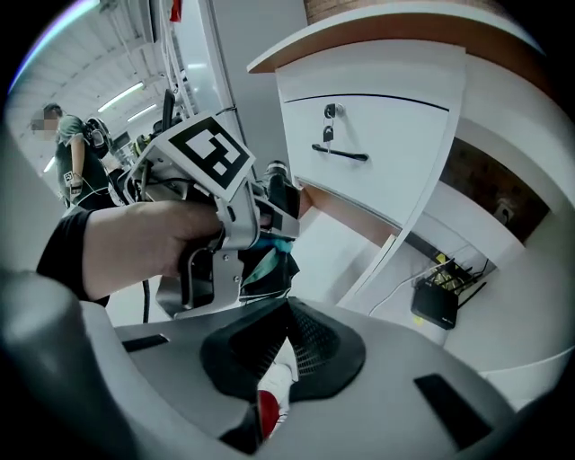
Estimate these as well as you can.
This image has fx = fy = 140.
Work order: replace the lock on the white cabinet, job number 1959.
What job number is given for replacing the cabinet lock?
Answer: The job number is 1959.
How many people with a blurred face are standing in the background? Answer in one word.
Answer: One
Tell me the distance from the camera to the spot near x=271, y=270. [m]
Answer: 0.162
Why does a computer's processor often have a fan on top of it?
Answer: The fan carries away heat so the processor doesn't overheat and slow down.
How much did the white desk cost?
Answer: Can't tell from the photo.
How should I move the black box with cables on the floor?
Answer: Gently, without tugging its cables.
